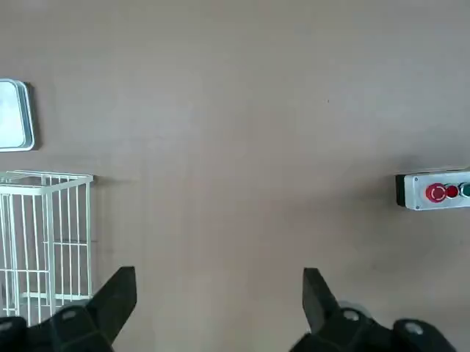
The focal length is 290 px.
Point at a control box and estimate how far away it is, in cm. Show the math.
Position in the image: (439, 190)
Edge pixels: (432, 172), (434, 209)
Size in the image = sqrt((434 - 432)^2 + (209 - 172)^2) = 37 px
True size ≈ 7.4 cm
Depth = focal length * true size / size in the image = 290 * 7.4 / 37 = 58.0 cm
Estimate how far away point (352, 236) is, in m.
0.650
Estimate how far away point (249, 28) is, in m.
0.591
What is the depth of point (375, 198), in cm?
63.7
